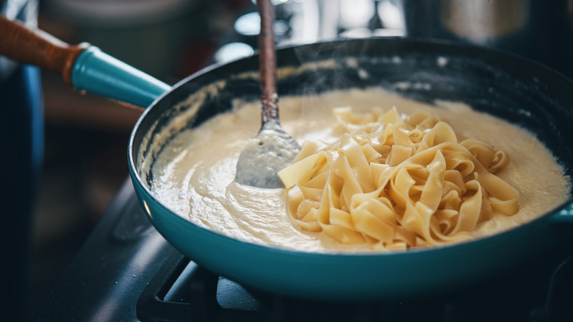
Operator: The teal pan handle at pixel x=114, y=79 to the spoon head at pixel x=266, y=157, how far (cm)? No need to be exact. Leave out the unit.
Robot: 11
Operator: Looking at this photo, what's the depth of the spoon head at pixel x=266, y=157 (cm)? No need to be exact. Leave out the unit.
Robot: 52
